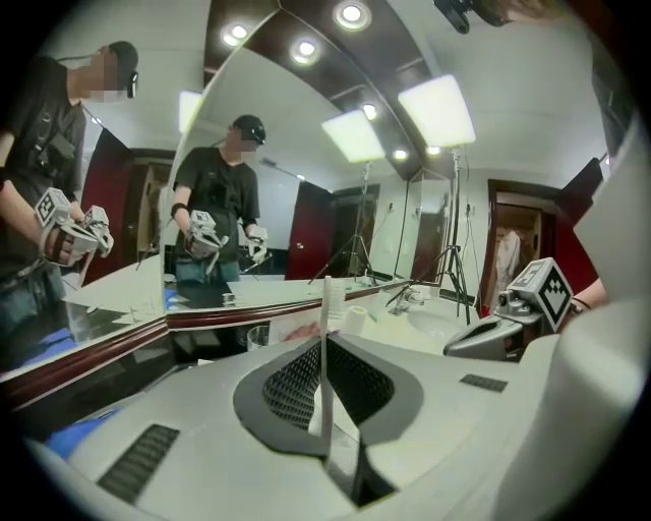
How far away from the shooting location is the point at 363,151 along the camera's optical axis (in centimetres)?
95.1

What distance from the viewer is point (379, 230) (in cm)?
176.2

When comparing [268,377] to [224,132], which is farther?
[224,132]

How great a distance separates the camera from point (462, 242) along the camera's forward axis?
3.708ft

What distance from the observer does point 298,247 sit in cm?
201.9

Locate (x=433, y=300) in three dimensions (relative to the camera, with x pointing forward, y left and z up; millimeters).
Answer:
(1137, -976, -366)

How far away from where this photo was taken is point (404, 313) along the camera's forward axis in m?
0.795

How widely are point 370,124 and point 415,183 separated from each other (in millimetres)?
1078

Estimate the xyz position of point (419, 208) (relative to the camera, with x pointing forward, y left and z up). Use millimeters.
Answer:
(1451, -1059, 549)

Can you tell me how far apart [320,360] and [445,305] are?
1.376 metres

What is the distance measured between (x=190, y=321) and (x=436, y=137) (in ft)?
4.156

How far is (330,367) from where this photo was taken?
95mm

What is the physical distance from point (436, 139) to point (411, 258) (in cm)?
114.6

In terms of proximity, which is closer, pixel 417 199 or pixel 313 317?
pixel 313 317

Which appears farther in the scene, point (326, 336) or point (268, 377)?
point (326, 336)

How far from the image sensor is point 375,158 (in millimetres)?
981

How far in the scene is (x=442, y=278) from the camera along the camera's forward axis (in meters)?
1.243
